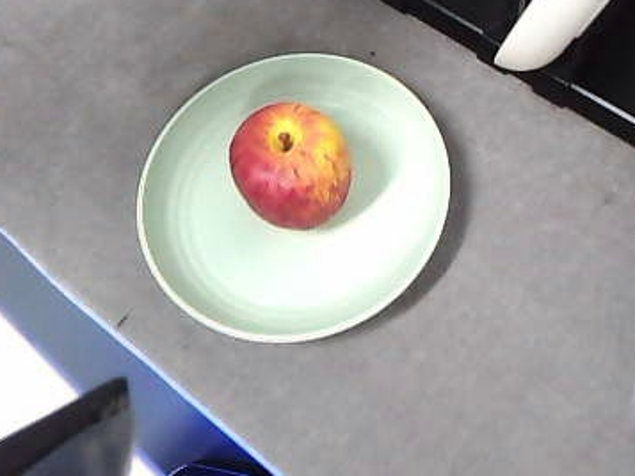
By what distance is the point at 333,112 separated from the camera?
1.791 feet

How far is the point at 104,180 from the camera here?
1.846ft

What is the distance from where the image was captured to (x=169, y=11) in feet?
1.994

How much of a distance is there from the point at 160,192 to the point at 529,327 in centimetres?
24.8

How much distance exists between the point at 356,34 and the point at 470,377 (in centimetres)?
25.8

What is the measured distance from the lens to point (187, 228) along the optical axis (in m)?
0.525

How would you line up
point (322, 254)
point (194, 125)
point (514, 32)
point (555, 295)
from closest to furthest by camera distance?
point (514, 32), point (555, 295), point (322, 254), point (194, 125)

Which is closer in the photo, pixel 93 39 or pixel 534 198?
pixel 534 198

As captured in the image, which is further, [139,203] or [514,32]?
[139,203]

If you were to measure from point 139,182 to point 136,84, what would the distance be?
0.259 ft

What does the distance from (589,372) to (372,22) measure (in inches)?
11.27

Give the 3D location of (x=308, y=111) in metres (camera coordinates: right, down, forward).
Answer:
(-0.005, -0.076, 0.483)

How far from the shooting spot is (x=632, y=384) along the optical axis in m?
0.445

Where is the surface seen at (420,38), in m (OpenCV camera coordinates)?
(0.072, -0.140, 0.559)

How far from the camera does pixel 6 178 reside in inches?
22.69

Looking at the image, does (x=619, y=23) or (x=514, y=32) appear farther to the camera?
(x=619, y=23)

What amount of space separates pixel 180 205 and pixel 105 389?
41.3 centimetres

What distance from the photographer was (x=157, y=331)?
1.684 feet

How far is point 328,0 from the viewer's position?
58.5cm

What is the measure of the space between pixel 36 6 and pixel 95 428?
1.916 feet

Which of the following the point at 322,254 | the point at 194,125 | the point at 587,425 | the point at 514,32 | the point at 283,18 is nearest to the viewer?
the point at 514,32

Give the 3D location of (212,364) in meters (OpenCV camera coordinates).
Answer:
(-0.064, 0.078, 0.499)

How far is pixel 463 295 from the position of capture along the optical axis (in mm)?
485
